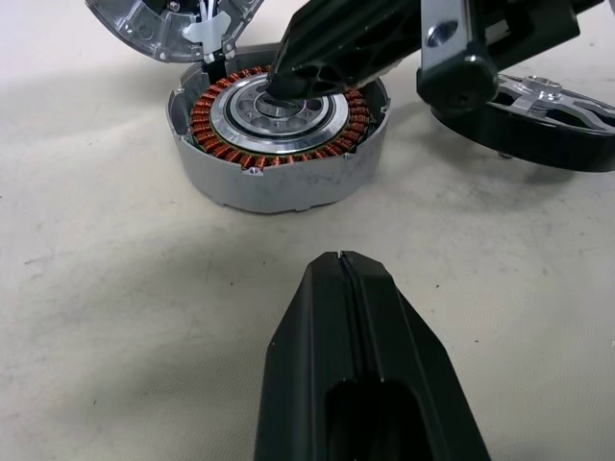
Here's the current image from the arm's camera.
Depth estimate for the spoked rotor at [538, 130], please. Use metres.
I'd say 0.139 m.
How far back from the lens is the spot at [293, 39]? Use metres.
Its depth is about 0.131 m.
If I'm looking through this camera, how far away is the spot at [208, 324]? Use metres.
Depth: 0.127 m.
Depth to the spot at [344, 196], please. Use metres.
The camera is 0.156 m from the spot at [344, 196].
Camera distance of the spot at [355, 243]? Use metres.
Depth: 0.148 m.
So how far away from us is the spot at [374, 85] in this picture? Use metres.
The camera is 0.167 m from the spot at [374, 85].
